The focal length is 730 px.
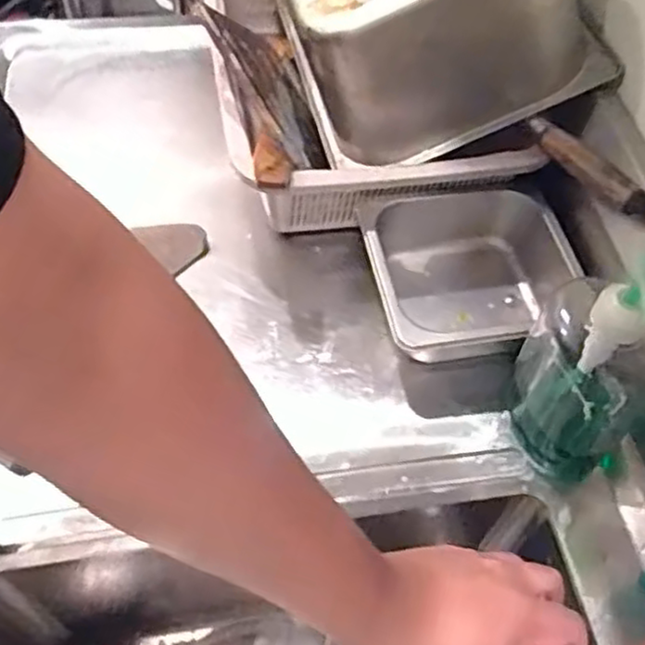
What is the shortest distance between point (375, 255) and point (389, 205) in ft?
0.207

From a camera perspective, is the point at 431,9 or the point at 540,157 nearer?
the point at 431,9

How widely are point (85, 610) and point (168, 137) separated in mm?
494

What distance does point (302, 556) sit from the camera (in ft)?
1.230

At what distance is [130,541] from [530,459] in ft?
0.997

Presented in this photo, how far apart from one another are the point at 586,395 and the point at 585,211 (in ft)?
0.637

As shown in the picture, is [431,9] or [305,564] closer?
[305,564]

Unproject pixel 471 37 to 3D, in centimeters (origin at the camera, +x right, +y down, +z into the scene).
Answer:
(11.9, -22.8, 57.3)

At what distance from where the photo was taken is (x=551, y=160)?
23.52 inches

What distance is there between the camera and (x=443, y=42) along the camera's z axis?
22.42 inches

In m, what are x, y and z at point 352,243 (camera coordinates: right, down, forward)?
(0.029, -0.076, 0.693)

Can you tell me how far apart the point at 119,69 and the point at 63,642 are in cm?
59.0

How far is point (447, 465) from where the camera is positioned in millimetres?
563

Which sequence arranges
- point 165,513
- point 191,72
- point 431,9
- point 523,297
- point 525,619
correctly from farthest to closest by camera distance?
1. point 191,72
2. point 523,297
3. point 431,9
4. point 525,619
5. point 165,513

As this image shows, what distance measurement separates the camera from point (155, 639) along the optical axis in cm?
68.8

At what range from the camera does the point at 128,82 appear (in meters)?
0.819

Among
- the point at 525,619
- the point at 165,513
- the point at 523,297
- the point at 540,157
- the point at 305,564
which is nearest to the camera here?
the point at 165,513

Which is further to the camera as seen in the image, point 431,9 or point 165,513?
point 431,9

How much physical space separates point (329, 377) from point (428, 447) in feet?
0.324

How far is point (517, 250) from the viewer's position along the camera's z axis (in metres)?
0.681

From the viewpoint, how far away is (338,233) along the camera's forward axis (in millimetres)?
687

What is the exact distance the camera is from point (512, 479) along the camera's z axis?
1.845 feet

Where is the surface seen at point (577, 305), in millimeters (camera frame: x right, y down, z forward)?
(181, -12, 512)
